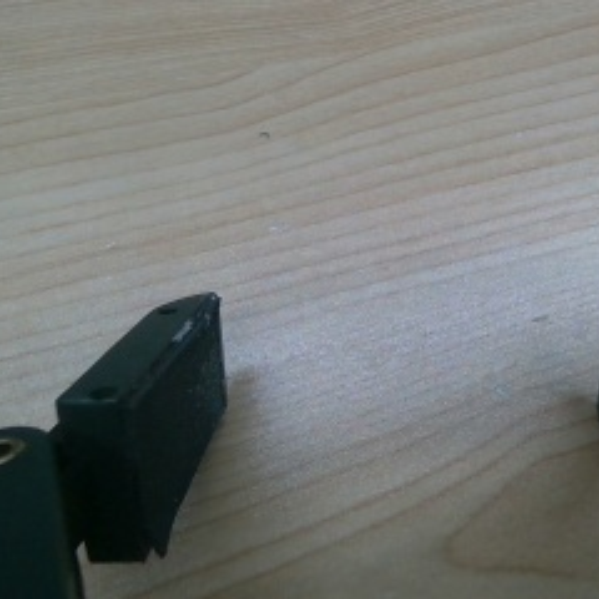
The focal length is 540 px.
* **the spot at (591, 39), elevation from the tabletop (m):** 0.000
